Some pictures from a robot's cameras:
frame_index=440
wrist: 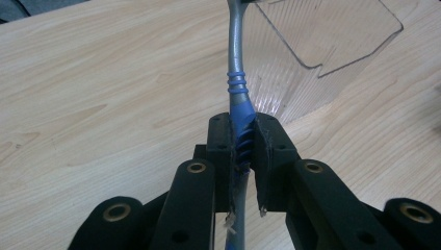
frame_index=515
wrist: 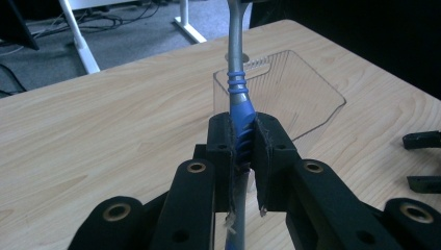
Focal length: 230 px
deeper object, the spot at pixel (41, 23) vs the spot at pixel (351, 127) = the spot at pixel (41, 23)
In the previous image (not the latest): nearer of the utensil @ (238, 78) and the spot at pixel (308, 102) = the utensil @ (238, 78)
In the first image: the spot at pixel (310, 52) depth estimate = 29.3 cm
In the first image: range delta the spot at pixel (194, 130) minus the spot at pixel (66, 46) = -4.9 cm
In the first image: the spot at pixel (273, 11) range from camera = 22.4 cm
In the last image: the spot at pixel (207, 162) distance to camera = 7.5 cm
